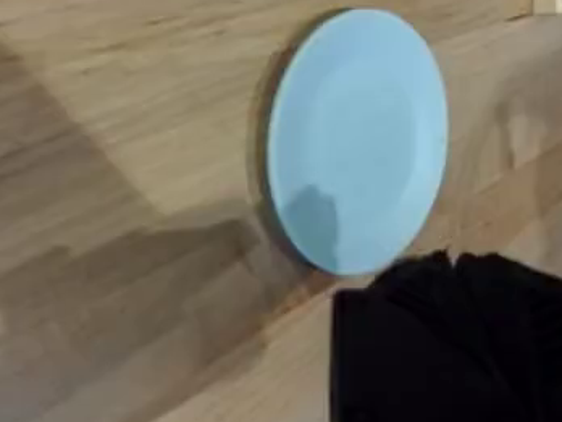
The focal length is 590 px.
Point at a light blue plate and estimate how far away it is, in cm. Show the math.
Pixel: (360, 117)
Edge pixels: (356, 10), (356, 274)
Span in pixels = 274 - 10 = 264 px
Actual span ≈ 11.4 cm
Depth = focal length * actual span / span in pixels = 590 * 11.4 / 264 = 25.5 cm
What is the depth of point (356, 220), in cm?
26.7
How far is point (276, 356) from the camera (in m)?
0.253
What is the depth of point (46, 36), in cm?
16.7
